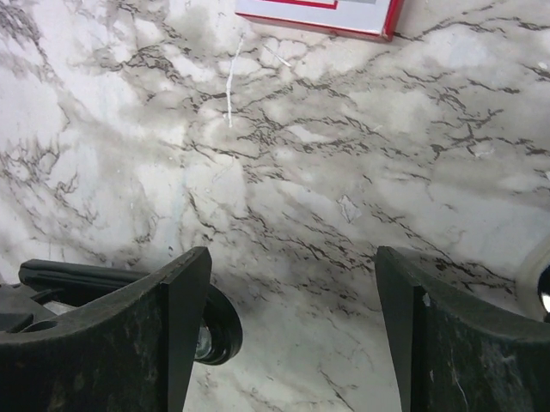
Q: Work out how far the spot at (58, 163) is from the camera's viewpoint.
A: The spot at (58, 163) sits about 28 centimetres away.
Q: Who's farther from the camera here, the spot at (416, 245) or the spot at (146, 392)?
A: The spot at (416, 245) is further.
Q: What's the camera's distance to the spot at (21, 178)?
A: Roughly 31 centimetres from the viewpoint.
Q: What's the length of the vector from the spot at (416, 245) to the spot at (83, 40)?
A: They're about 23 centimetres apart.
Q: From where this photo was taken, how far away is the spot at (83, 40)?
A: The spot at (83, 40) sits about 24 centimetres away.
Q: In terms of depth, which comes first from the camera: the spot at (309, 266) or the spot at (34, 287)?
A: It's the spot at (309, 266).
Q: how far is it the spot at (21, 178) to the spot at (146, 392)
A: Looks like 28 centimetres.
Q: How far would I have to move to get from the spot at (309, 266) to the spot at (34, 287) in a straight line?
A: Somewhere around 15 centimetres.
